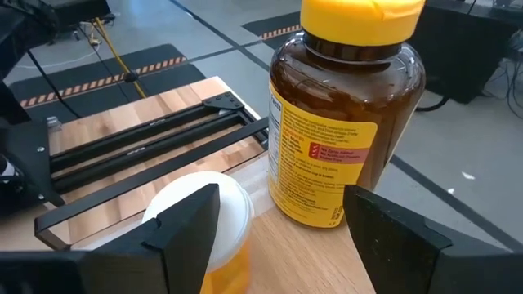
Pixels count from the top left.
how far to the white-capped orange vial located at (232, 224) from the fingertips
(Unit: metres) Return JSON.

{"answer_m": 0.025}

